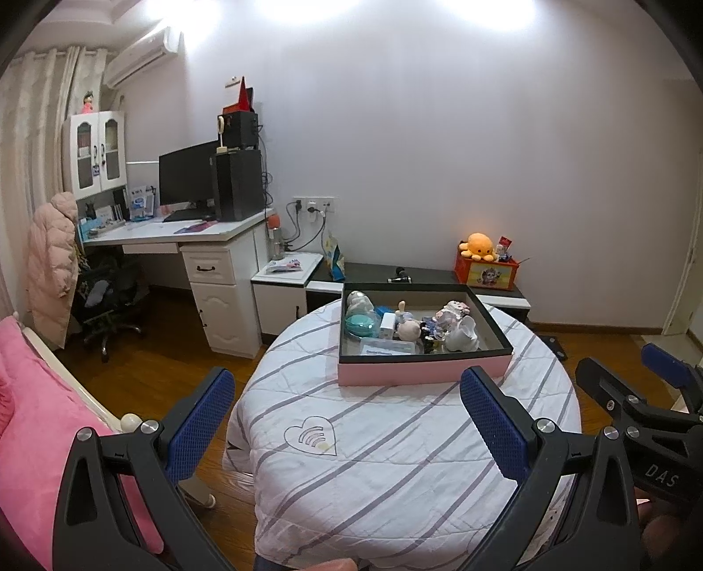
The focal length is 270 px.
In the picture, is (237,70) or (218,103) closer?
(237,70)

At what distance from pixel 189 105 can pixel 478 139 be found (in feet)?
6.076

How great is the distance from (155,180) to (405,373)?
2219mm

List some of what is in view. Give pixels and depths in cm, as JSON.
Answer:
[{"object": "table", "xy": [396, 463], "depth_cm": 27.1}, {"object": "stitched heart", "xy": [311, 436], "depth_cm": 30.4}]

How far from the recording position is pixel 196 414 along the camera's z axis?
73mm

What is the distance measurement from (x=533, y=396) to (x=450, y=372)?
0.156 metres

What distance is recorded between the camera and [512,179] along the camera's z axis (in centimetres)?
127.7

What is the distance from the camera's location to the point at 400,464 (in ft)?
0.881

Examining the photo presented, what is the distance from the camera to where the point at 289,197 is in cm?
152.6

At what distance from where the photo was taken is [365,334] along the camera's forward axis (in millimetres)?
481

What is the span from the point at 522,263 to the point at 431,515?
5.445 feet

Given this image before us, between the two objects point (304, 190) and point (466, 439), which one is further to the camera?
point (304, 190)

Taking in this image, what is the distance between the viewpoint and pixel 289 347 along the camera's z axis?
466mm

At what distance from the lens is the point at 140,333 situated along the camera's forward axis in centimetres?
147.0

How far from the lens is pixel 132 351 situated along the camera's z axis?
1348mm

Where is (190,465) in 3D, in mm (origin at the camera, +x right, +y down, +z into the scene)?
(-53, 59, 63)

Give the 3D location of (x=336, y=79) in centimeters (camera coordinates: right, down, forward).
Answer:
(-7.3, -113.6, 118.6)

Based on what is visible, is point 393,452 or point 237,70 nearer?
point 393,452
